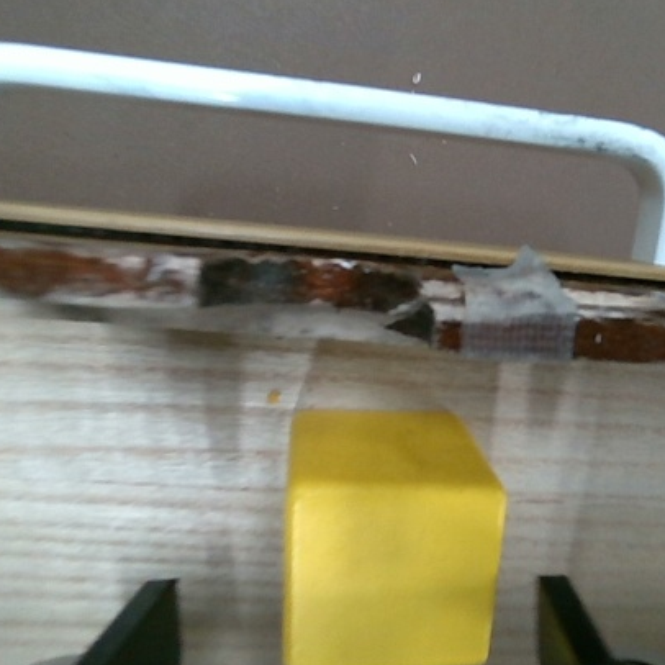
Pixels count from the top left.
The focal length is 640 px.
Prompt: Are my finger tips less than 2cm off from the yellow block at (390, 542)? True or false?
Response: False.

